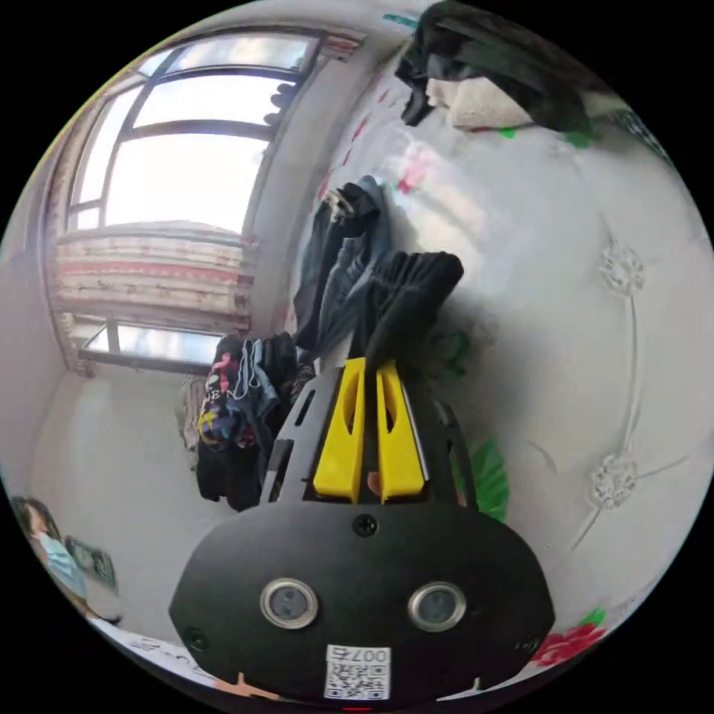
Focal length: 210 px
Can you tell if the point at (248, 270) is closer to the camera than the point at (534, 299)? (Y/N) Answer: N
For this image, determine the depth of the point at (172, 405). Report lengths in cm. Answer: 138.0 cm
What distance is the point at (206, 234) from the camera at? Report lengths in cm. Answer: 96.6 cm
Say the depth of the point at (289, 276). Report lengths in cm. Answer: 123.6 cm
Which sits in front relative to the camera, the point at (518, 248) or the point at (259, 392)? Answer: the point at (518, 248)
